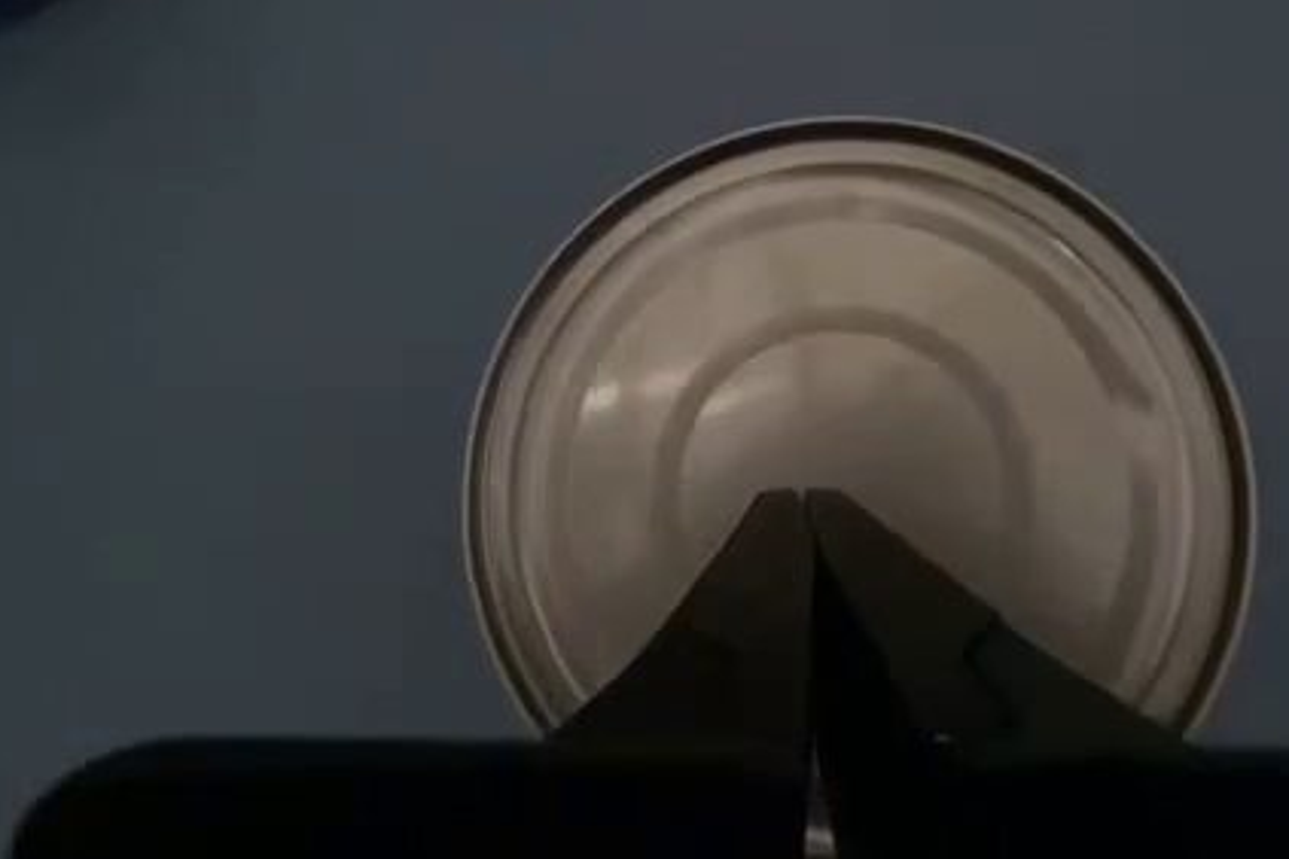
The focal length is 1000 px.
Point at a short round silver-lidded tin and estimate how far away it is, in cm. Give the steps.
Location: (854, 309)
Edges: (473, 423), (1241, 423)
Size in pixels = 1241 - 473 = 768 px
True size ≈ 10.5 cm
Depth = focal length × true size / size in pixels = 1000 × 10.5 / 768 = 13.7 cm
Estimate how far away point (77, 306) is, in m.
0.162
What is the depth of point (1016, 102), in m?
0.144
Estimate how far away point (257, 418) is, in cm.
15.4
